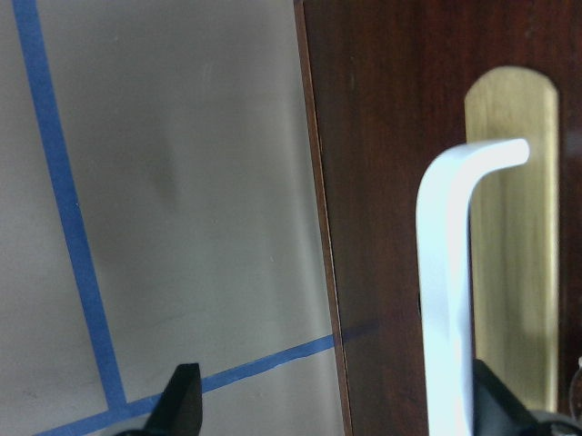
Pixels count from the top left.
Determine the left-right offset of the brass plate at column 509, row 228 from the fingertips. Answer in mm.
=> Right 54 millimeters.
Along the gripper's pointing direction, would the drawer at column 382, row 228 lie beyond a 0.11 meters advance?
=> No.
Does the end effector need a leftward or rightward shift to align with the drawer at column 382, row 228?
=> Right.
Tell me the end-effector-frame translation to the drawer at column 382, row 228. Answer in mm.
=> Right 32 millimeters / up 47 millimeters / forward 58 millimeters.
